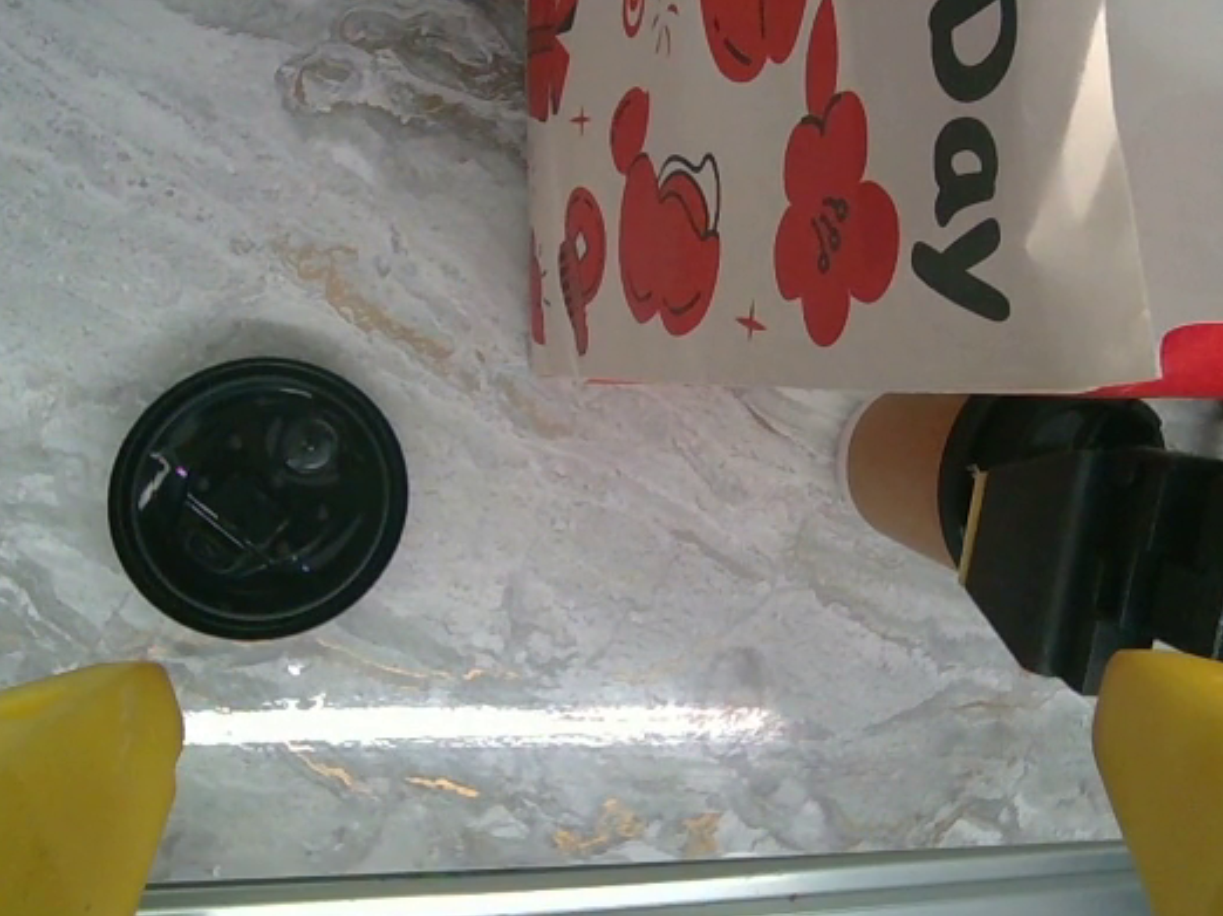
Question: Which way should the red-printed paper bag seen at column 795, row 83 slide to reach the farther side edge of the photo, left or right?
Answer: left

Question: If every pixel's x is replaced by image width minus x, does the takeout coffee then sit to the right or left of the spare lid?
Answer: left

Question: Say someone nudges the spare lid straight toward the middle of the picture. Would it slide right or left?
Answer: right

